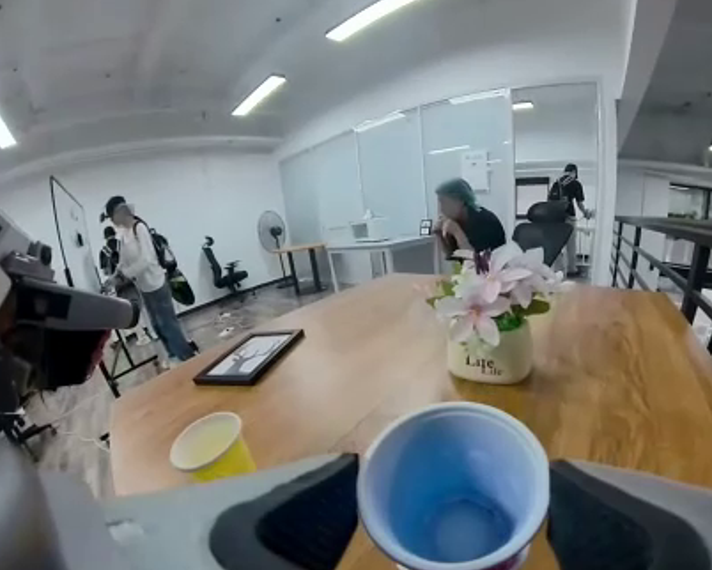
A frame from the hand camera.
<question>Point (360, 275) — depth? I need it in metres. Just the number.</question>
<answer>4.38</answer>
<question>Point (372, 126) — depth? I need it in metres. Just the number.</question>
<answer>3.66</answer>
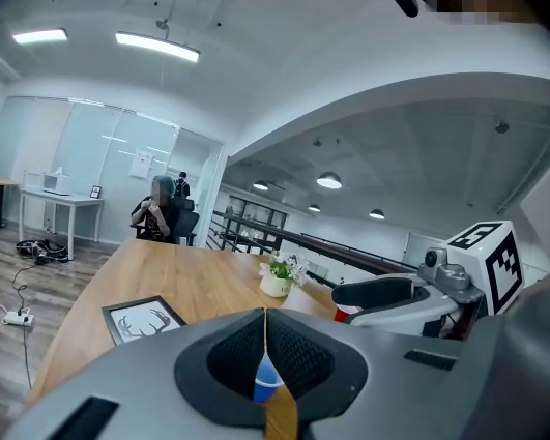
<question>Point (372, 152) — depth? I need it in metres. Just the number.</question>
<answer>3.23</answer>
<question>Point (280, 191) — depth? I need it in metres. Just the number.</question>
<answer>6.17</answer>
